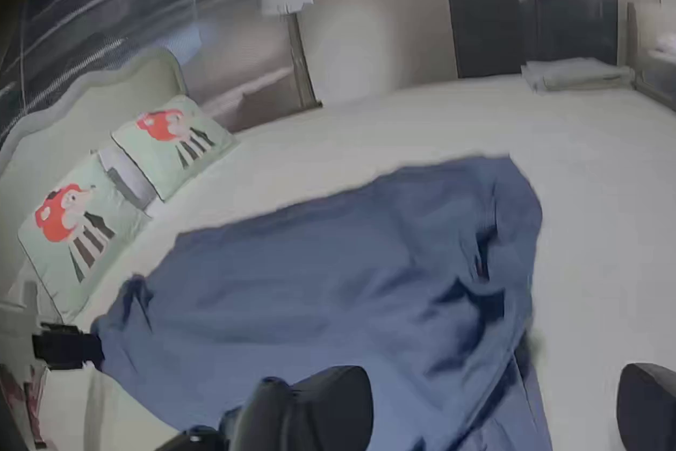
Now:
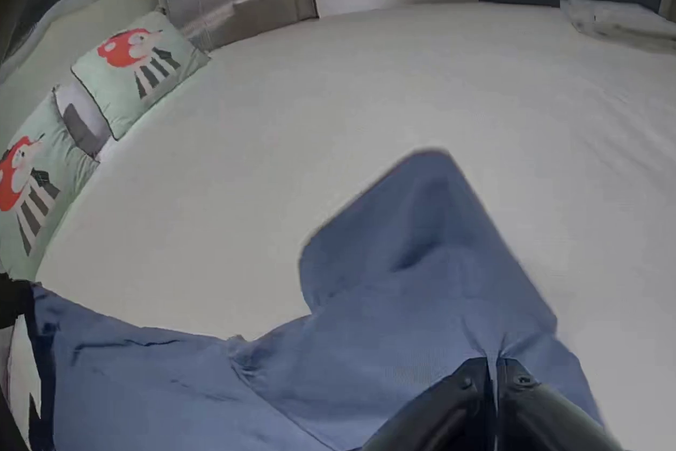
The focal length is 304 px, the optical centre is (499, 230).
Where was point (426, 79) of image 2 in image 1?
[432, 141]
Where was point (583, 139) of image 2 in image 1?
[532, 157]
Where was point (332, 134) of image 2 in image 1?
[380, 176]
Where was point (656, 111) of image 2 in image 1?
[586, 133]
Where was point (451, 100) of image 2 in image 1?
[450, 151]
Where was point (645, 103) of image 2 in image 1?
[578, 130]
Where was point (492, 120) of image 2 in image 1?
[477, 157]
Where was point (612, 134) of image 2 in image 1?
[551, 151]
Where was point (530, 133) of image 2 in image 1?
[500, 159]
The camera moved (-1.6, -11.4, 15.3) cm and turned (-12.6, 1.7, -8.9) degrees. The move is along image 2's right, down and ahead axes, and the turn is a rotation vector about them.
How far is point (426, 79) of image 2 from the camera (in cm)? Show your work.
Match in image 1: (432, 141)
Lens distortion: too large to triangulate
Depth: about 33.4 cm
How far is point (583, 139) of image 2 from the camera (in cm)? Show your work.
Match in image 1: (532, 157)
Lens distortion: small
Without the rotation = (532, 157) rotated by (12.6, -1.7, 8.9) degrees = (542, 88)
Parallax in y = 88 - 139 = -51 px
Pixels from centre = 88 - 230 = -142 px
Depth = (focal length * move down - pixels from centre * move ahead) / parallax = (304 * (-11.4) - (-142) * 15.3) / (-51) = (-3465.6 - (-2172.6)) / (-51) = -1293 / (-51) = 25.4 cm
